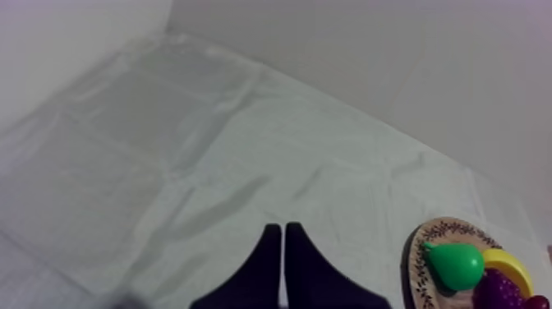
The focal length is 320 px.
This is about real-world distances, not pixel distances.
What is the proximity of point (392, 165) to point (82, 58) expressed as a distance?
0.577m

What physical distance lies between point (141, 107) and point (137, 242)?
9.45 inches

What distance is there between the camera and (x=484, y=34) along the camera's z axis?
53.1 centimetres

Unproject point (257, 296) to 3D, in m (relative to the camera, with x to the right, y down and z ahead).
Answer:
(-0.004, 0.032, 0.068)

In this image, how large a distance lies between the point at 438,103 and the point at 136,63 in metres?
0.623

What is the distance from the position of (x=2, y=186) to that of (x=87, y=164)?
119mm

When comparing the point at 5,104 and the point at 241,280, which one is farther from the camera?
the point at 5,104

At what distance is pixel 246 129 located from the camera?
489mm

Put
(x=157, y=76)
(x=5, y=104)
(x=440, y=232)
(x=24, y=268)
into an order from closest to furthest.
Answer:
(x=24, y=268) → (x=5, y=104) → (x=440, y=232) → (x=157, y=76)

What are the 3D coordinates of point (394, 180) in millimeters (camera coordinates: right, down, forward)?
(203, 40, 517)

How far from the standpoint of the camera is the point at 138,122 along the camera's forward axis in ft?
1.407

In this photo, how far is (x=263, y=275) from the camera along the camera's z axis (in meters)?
0.082

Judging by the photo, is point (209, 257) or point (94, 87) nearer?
point (209, 257)

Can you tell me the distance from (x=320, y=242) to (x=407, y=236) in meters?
0.148

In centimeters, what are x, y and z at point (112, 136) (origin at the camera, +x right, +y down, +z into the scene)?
(-22.3, -2.8, 39.2)

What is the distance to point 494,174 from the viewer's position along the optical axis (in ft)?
2.179

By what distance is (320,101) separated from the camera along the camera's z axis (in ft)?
2.075

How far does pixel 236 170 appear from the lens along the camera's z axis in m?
0.418

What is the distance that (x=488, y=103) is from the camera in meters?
0.593

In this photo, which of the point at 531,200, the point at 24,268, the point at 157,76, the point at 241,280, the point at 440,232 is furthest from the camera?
the point at 531,200

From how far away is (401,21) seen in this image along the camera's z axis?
0.565m

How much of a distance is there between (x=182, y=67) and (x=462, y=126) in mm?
613

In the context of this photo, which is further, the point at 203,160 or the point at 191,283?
the point at 203,160
